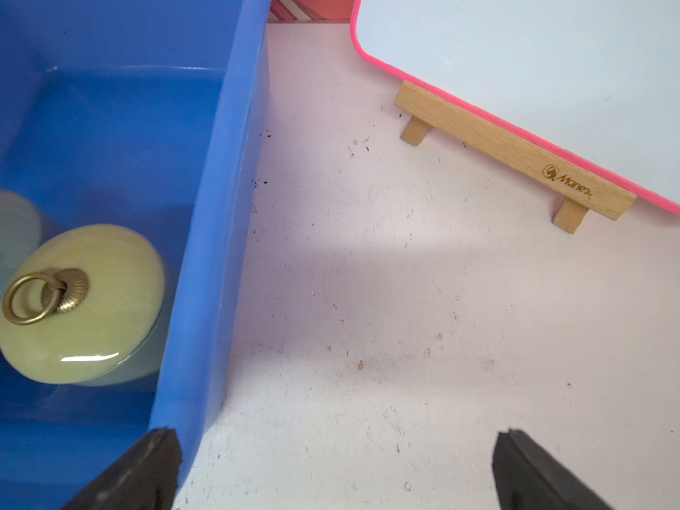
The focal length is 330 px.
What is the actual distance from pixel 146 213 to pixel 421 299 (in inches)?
9.85

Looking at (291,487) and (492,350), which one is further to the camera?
(492,350)

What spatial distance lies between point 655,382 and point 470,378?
0.138 m

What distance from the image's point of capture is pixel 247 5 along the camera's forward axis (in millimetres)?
208

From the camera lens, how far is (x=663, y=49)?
0.206 meters

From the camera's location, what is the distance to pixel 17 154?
32.5cm

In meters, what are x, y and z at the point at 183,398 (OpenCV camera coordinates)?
(-0.059, 0.051, 0.123)

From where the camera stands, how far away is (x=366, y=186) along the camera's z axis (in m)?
0.311

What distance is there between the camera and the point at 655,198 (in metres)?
0.239

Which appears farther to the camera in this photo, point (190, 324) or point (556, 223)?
point (556, 223)

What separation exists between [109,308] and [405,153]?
0.887 feet

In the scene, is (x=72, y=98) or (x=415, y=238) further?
(x=72, y=98)

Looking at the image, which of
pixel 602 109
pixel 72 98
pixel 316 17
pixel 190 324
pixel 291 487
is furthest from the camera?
pixel 316 17

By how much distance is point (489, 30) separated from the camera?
247 millimetres

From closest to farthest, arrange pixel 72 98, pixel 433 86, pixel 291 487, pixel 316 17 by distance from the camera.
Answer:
1. pixel 291 487
2. pixel 433 86
3. pixel 72 98
4. pixel 316 17

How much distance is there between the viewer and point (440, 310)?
26.2 centimetres

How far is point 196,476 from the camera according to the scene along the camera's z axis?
215 millimetres

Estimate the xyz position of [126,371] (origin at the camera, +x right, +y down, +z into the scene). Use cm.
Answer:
(-11.5, 5.9, 17.8)

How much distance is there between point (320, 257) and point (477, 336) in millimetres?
140

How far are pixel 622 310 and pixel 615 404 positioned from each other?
0.237 ft

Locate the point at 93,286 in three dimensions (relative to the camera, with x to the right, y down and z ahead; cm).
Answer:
(-12.5, 1.5, 16.8)

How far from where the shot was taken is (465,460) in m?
0.219

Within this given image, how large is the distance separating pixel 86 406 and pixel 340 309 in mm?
190
